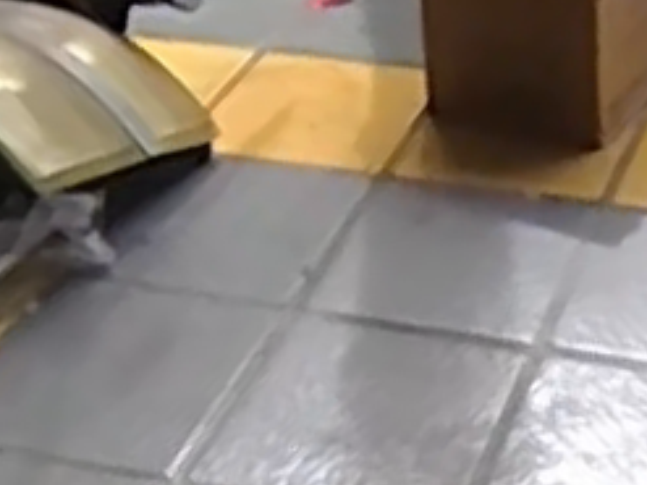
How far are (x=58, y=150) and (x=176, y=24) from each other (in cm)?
33.1

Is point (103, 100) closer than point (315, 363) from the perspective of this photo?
No

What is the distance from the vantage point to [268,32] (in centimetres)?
170.5

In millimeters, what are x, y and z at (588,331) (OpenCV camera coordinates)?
(202, 69, 1294)

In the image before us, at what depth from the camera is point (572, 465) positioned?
1.167m

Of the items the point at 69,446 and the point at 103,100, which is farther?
the point at 103,100

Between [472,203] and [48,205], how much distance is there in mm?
347

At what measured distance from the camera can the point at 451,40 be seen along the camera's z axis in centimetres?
150.3

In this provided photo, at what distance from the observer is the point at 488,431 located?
121.5 cm

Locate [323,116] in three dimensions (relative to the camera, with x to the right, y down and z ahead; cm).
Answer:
(0.0, -11.7, 158.0)

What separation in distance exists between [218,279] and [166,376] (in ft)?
0.338

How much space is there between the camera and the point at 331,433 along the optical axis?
1.230 m

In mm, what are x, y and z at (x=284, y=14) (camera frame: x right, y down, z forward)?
(-40, -232, 1736)

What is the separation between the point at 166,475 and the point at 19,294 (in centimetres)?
23.3

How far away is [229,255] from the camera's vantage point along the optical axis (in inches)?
54.75

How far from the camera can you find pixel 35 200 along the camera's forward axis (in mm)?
1384

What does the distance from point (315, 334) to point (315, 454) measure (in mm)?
127

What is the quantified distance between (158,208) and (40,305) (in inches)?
5.54

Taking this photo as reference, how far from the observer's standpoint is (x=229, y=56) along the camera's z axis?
1.669m

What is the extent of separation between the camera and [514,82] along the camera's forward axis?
1.489m
